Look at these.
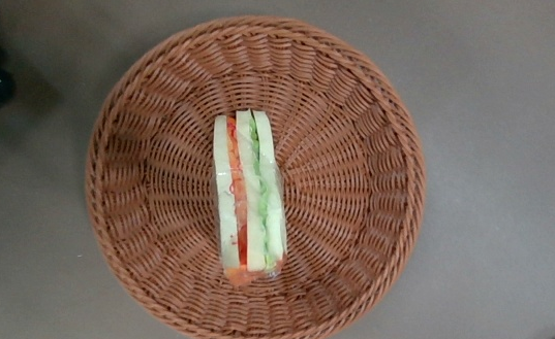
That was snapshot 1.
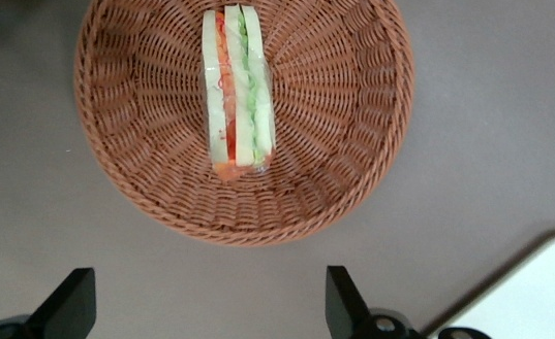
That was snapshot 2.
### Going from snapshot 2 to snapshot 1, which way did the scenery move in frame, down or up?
down

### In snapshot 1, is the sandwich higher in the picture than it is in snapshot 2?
no

